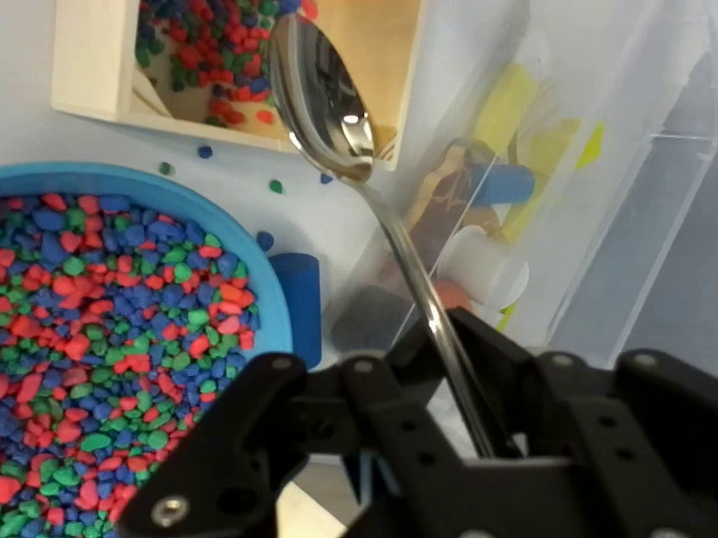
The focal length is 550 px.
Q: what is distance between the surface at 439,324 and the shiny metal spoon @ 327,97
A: 10.5cm
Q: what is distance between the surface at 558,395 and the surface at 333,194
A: 23.0cm
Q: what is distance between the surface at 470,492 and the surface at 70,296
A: 16.0cm
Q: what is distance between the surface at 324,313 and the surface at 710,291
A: 50.8cm
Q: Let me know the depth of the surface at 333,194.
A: 32.0cm
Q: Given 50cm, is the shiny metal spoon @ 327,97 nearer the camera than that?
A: Yes
